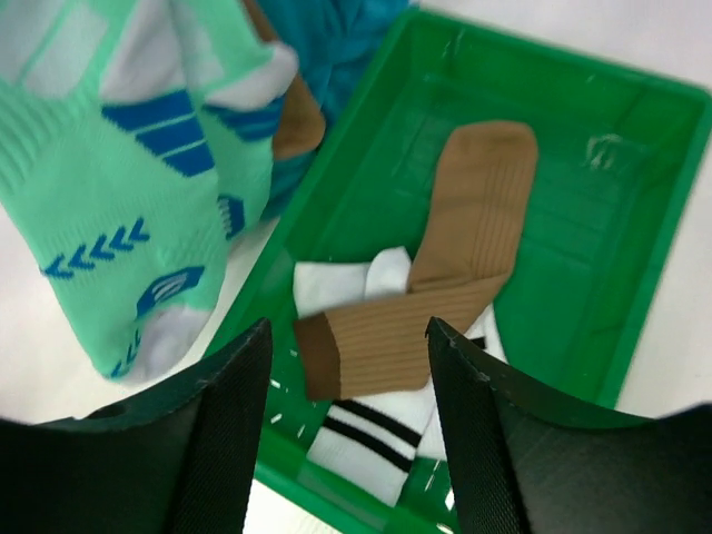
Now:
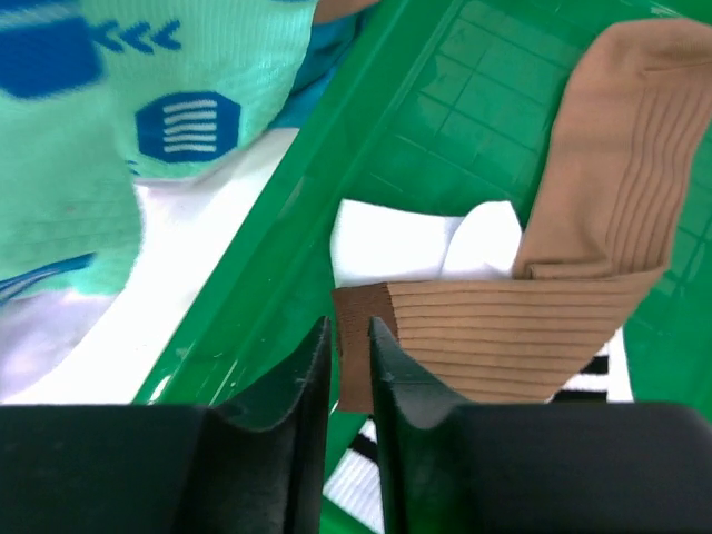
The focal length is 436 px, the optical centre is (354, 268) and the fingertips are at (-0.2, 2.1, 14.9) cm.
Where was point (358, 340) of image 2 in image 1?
[311, 352]
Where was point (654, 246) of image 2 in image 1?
[500, 260]
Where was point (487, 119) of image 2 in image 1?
[393, 197]
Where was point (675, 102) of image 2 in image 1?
[510, 169]
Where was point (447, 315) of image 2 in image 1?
[365, 325]
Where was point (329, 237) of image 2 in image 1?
[292, 288]
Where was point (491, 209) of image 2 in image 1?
[388, 253]
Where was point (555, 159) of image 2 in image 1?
[432, 216]
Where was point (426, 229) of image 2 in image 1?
[350, 272]
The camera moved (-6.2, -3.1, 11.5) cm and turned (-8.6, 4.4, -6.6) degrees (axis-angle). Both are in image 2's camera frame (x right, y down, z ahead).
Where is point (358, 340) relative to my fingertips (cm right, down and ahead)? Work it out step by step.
Same point in image 1: (311, 352)
Lens distortion: small
Without the rotation = (311, 352) rotated by (8.6, -4.4, 6.6) degrees = (272, 279)
Parallax in x = 272 - 358 = -86 px
Pixels from centre = 272 - 354 = -82 px
Depth = (focal length * move right - pixels from centre * move ahead) / parallax = (436 * (-6.2) - (-82) * 11.5) / (-86) = (-2703.2 - (-943)) / (-86) = -1760.2 / (-86) = 20.5 cm
Right of the camera = (x - centre x) * depth / focal length = (358 - 354) * 20.5 / 436 = 0.2 cm
Down from the camera = (y - centre y) * depth / focal length = (340 - 268) * 20.5 / 436 = 3.4 cm
From the fingertips = (right, down, depth) - fingertips = (0.2, 3.4, 20.5) - (-0.2, 2.1, 14.9) = (0.4, 1.3, 5.6) cm
Between the fingers? no
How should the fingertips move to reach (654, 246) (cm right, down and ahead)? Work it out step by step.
Same point in image 1: (500, 260)
Lens distortion: small
Without the rotation = (500, 260) rotated by (8.6, -4.4, 6.6) degrees = (469, 210)
Parallax in x = 469 - 654 = -185 px
Pixels from centre = 469 - 354 = 115 px
Depth = (focal length * move right - pixels from centre * move ahead) / parallax = (436 * (-6.2) - 115 * 11.5) / (-185) = (-2703.2 - 1322.5) / (-185) = -4025.7 / (-185) = 21.8 cm
Right of the camera ~ 15.3 cm
Down from the camera ~ -1.1 cm
From the fingertips = (right, down, depth) - fingertips = (15.3, -1.1, 21.8) - (-0.2, 2.1, 14.9) = (15.5, -3.2, 6.9) cm
Between the fingers? no
